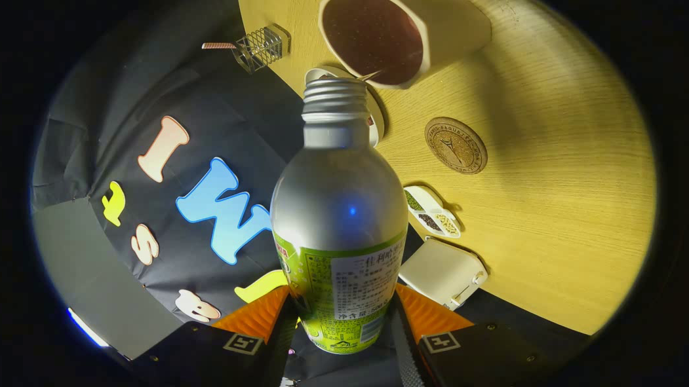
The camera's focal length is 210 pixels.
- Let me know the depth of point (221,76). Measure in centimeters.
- Approx. 57.7 centimeters.
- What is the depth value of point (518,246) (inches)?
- Approx. 10.6 inches.
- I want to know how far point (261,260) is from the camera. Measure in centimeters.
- Approx. 70.0 centimeters.
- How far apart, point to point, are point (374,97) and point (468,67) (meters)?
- Approx. 0.177 meters.
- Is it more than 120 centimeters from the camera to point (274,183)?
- No.
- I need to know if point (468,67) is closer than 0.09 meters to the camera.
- No.
